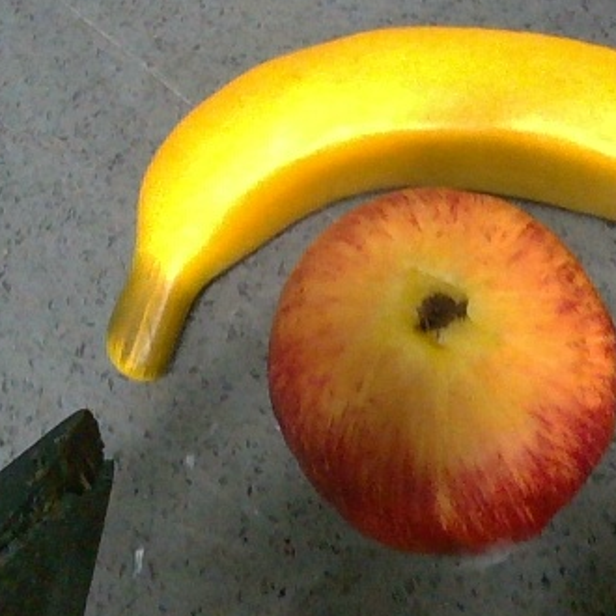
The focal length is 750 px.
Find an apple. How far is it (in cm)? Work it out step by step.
Pixel: (445, 368)
Endpoints: (314, 241), (570, 497)
Span in pixels = sqrt((570 - 314)^2 + (497 - 241)^2) = 362 px
Actual span ≈ 6.2 cm
Depth = focal length * actual span / span in pixels = 750 * 6.2 / 362 = 12.8 cm
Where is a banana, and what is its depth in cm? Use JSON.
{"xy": [482, 133], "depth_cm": 17.6}
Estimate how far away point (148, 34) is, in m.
0.24
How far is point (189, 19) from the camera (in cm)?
24.6
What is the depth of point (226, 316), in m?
0.20
